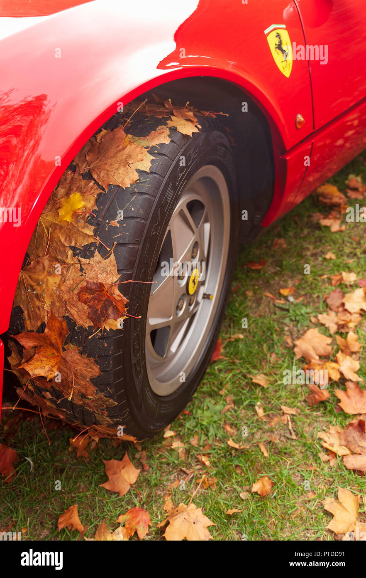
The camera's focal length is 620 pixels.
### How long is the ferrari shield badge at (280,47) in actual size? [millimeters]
The estimated length of the ferrari shield badge at (280,47) is 104 mm.

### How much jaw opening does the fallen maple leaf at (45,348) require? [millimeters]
The physical width of the fallen maple leaf at (45,348) comes out to 105 mm.

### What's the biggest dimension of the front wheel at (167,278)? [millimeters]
Physically, the front wheel at (167,278) is about 626 mm in length.

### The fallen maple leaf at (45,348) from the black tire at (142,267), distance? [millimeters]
The actual distance between the fallen maple leaf at (45,348) and the black tire at (142,267) is close to 210 mm.

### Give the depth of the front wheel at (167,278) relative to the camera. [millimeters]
Looking through the camera, the front wheel at (167,278) is about 1220 mm away.

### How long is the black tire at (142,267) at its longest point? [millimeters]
Physically, the black tire at (142,267) is about 548 mm in length.

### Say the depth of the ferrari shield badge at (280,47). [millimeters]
The estimated depth of the ferrari shield badge at (280,47) from the camera is 1186 mm.

